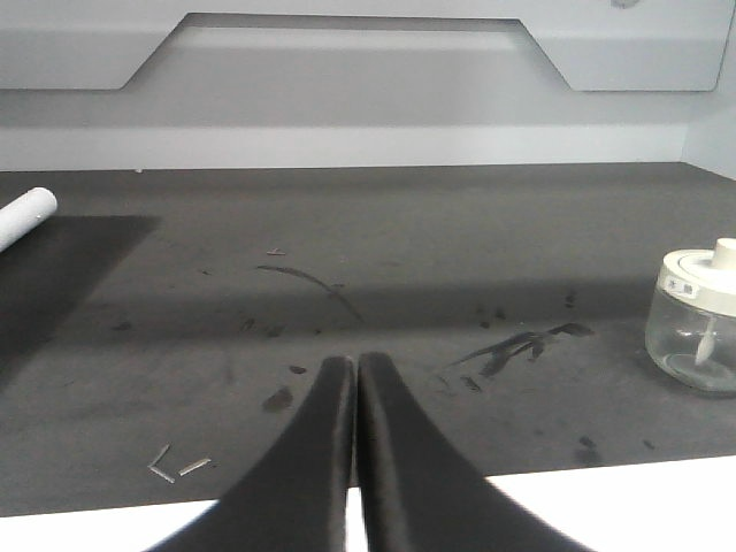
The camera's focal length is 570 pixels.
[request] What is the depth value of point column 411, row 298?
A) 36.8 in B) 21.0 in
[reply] B
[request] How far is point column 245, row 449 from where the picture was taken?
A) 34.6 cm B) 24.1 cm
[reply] A
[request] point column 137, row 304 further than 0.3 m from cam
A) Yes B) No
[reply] A
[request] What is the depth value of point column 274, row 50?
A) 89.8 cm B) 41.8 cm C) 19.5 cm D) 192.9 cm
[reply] A
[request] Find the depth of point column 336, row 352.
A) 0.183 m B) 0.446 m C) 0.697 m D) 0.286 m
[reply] B
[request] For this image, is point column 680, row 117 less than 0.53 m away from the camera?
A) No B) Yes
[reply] A
